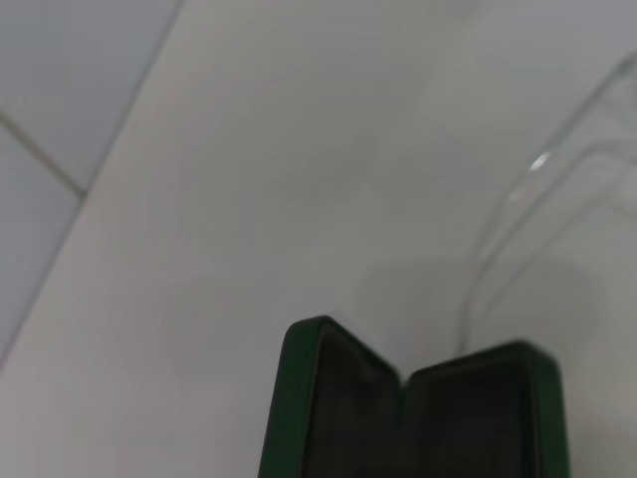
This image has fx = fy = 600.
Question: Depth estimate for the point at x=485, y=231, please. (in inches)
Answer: 11.7 in

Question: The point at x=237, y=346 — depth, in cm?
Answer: 31.4 cm

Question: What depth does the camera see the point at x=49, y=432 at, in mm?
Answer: 328 mm

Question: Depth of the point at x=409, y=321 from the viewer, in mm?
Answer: 285 mm

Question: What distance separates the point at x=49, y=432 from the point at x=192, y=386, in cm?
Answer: 8.6 cm

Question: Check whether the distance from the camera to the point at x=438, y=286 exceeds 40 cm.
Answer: No

